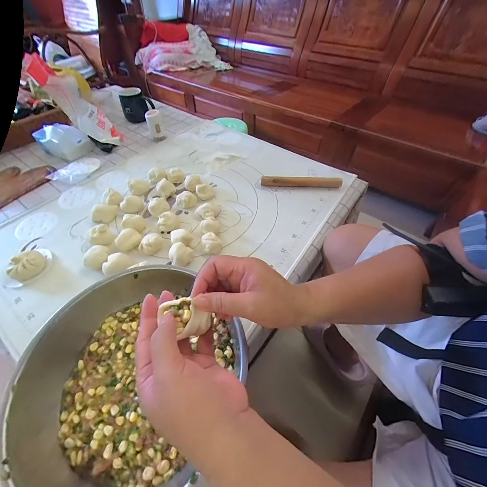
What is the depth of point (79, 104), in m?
0.60
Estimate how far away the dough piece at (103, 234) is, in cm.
47.1
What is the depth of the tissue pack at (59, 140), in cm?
68.8
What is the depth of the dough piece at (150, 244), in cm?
46.0
